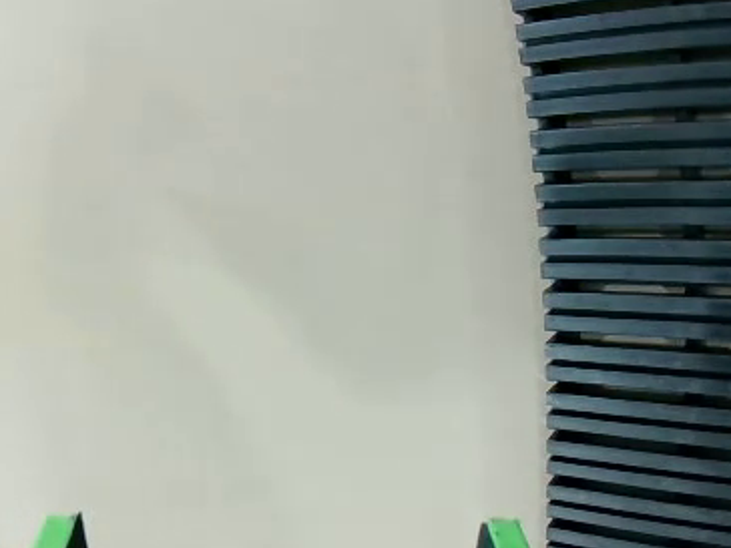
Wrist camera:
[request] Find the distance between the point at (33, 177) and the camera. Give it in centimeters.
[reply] 39.4 cm.
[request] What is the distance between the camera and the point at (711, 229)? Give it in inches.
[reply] 7.3 in.
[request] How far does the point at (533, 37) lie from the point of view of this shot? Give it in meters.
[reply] 0.199 m.
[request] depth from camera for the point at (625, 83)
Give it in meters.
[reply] 0.186 m.
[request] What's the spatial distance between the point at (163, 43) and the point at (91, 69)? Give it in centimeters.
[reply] 5.9 cm.
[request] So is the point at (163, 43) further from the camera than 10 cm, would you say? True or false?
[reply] True.
